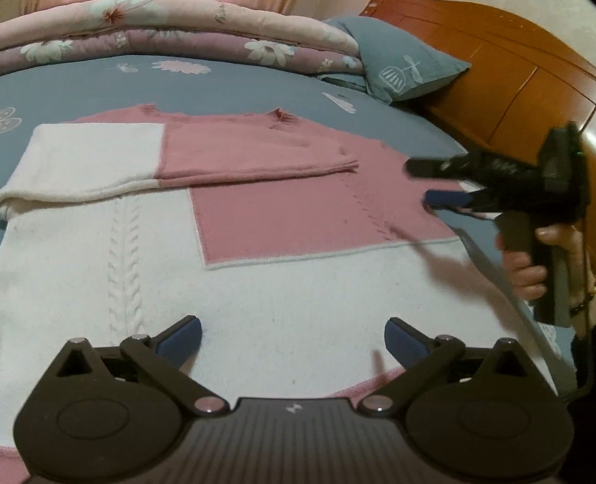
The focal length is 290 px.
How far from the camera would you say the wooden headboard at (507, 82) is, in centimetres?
about 66.2 cm
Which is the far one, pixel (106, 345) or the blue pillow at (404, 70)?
the blue pillow at (404, 70)
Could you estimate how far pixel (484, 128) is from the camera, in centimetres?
about 76.7 cm
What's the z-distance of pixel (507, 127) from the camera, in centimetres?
about 69.2 cm
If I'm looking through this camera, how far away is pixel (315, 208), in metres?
about 0.260 m
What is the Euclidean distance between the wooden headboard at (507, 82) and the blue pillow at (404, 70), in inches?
about 15.0 in
